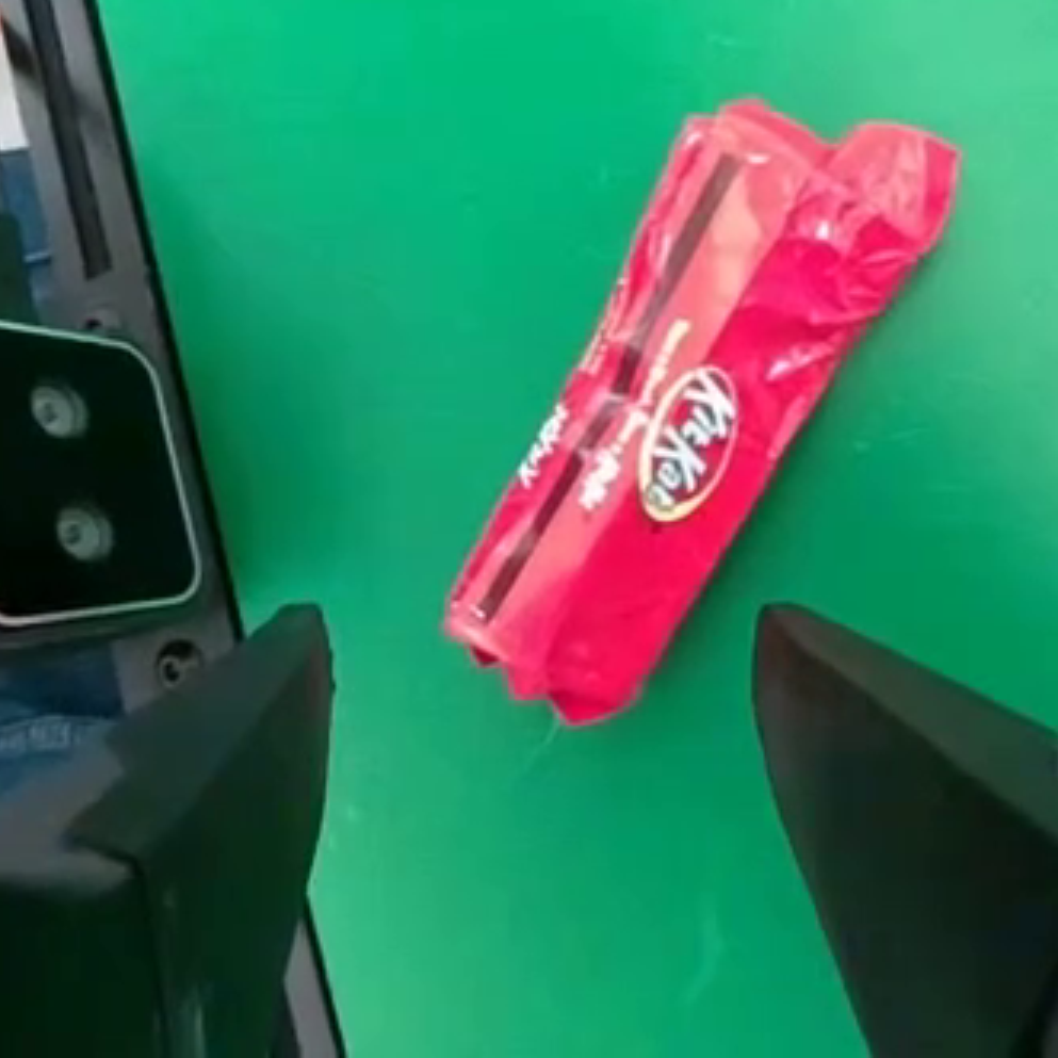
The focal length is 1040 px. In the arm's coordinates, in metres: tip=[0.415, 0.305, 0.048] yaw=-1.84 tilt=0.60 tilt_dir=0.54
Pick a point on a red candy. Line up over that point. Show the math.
Red candy: at (794, 222)
Where the gripper would land: (627, 634)
Offset right in the image ~ 0.020 m
Offset up in the image ~ 0.050 m
Image right, in the arm's axes = (cos(yaw), sin(yaw)) = (cos(-1.84), sin(-1.84)) = (-0.266, -0.964)
Image up, in the arm's axes = (-sin(yaw), cos(yaw)) = (0.964, -0.266)
Move = offset right * image right + offset up * image up = 0.020 * (-0.266, -0.964) + 0.050 * (0.964, -0.266) = (0.043, -0.033) m
Goal = tip + move = (0.415, 0.305) + (0.043, -0.033) = (0.458, 0.272) m
Length of the move = sqrt(0.043**2 + (-0.033)**2) = 0.054 m
Lined up already (within 0.02 m)? 0.054 >= 0.02, so no
